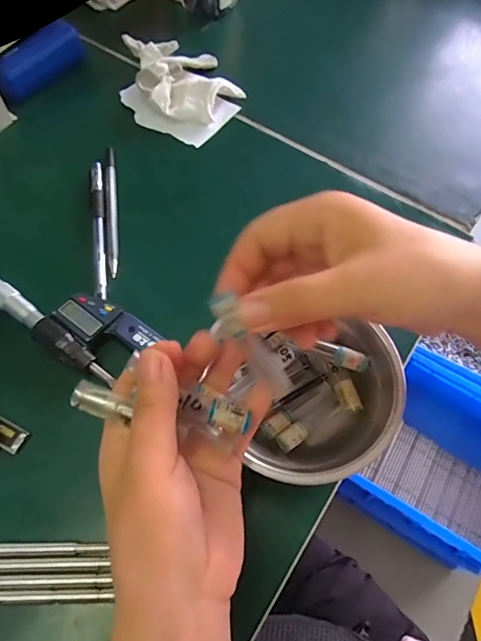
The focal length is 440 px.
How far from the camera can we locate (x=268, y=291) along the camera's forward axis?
19.2 centimetres

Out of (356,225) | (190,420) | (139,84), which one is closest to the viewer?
(356,225)

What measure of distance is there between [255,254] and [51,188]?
294 mm

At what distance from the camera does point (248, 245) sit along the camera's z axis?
213 millimetres

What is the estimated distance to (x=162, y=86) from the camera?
427 millimetres

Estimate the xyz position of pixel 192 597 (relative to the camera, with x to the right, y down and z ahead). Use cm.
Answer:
(-1.9, 11.1, 17.7)

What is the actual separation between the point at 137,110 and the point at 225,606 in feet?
1.403

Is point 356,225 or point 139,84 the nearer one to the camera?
point 356,225

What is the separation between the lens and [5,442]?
0.300m

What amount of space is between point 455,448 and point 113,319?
901 millimetres

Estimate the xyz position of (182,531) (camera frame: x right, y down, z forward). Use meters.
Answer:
(-0.023, 0.084, 0.175)

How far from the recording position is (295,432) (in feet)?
0.982

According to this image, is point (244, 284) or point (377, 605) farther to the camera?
point (377, 605)

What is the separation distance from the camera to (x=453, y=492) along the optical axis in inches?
33.59

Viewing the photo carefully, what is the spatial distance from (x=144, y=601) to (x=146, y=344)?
0.607ft

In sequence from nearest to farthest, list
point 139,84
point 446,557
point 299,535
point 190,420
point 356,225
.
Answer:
point 356,225 → point 190,420 → point 299,535 → point 139,84 → point 446,557

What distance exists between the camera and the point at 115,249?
0.373m

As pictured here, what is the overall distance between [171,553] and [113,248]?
0.866 feet

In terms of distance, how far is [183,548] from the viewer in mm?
175

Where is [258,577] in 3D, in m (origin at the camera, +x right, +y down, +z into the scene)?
(0.011, 0.164, 0.282)

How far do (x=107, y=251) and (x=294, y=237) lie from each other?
21.4 cm

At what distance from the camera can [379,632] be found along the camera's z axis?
0.424 meters

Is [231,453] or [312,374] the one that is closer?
[231,453]
